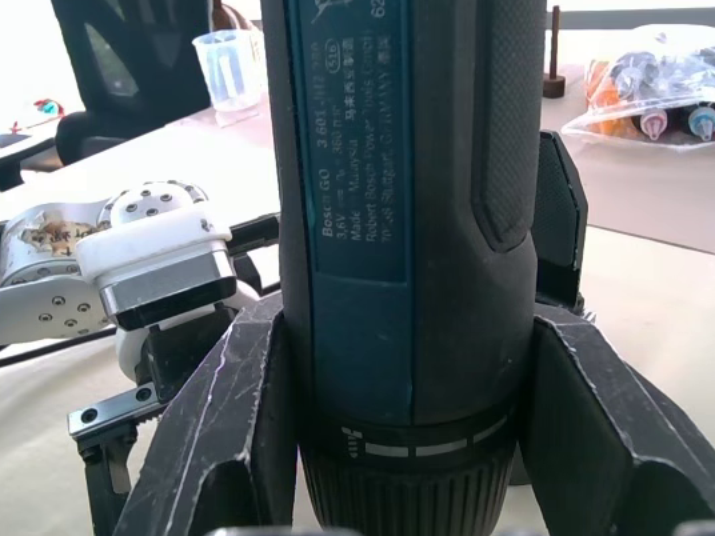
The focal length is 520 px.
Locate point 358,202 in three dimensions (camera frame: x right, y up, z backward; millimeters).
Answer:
(0, 8, -64)

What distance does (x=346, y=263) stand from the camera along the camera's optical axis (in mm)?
67

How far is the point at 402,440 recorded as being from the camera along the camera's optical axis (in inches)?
2.92

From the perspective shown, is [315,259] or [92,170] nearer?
[315,259]

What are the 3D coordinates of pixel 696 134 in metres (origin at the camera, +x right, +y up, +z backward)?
(0.286, 0.113, -0.431)

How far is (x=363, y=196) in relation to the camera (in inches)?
2.50

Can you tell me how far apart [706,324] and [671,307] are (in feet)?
0.065

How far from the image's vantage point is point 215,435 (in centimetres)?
6.1

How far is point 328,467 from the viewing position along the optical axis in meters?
0.081

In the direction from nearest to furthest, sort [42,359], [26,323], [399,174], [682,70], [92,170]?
[399,174] < [26,323] < [42,359] < [682,70] < [92,170]

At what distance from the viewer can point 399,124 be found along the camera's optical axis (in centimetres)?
6.0

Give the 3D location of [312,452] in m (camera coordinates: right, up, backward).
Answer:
(-0.007, -0.029, -0.083)

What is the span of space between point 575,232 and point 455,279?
141 mm

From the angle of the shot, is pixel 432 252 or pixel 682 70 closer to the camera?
pixel 432 252

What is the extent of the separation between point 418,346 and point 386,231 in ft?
0.052

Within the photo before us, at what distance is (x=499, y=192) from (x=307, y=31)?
0.030 metres

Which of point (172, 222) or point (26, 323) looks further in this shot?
point (26, 323)

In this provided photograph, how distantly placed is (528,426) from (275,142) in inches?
2.24

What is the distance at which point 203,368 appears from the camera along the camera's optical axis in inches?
2.78

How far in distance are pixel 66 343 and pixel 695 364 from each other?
36.5 centimetres

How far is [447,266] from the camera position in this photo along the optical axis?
2.54 inches

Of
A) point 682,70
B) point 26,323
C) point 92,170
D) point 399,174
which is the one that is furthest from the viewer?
point 92,170

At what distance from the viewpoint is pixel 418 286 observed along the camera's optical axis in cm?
6.5
